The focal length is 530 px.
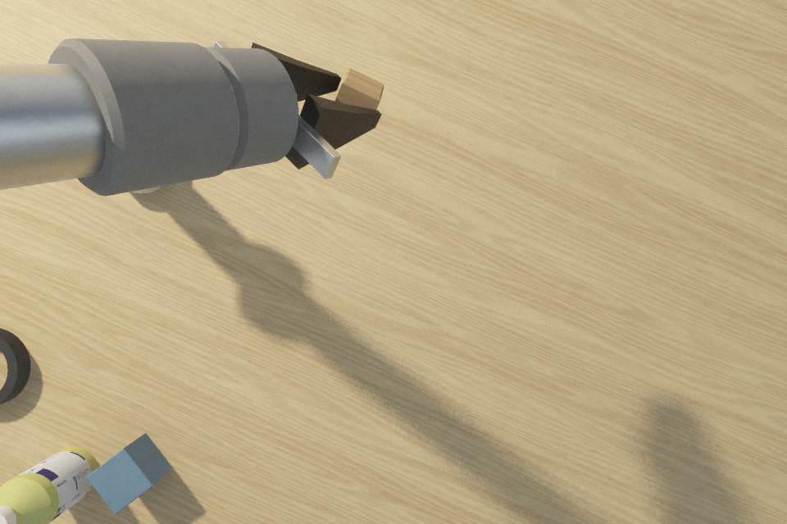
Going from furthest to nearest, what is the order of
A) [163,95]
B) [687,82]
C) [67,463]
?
[687,82] > [67,463] > [163,95]

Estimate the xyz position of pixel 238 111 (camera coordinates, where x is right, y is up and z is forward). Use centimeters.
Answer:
(-7.3, 7.1, 24.9)

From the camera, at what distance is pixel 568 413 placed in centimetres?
67.2

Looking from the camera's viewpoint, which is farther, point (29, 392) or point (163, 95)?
point (29, 392)

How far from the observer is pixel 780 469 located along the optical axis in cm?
67.2

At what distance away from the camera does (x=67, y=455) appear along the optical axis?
25.42 inches

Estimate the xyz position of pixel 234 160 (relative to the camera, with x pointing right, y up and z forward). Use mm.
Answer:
(-79, 51, 263)

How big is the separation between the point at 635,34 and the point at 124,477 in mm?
830

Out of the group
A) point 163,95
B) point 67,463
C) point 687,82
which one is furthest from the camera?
point 687,82

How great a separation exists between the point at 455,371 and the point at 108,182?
524 millimetres

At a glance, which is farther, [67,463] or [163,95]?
[67,463]

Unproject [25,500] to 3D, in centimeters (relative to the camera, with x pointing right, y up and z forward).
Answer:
(-39.3, -25.5, 56.2)

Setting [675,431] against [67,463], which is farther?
[675,431]

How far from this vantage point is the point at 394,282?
672 mm

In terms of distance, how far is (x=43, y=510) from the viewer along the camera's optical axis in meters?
0.571

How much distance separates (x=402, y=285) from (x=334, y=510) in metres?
0.301

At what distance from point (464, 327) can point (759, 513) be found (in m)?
0.447

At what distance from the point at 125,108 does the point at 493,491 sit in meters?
0.631

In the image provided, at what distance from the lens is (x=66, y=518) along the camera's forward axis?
26.48 inches

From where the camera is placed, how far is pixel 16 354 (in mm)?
652

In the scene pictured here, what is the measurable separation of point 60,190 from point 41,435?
0.315 meters

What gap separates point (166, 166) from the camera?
8.97 inches

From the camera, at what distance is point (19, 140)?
0.186 meters
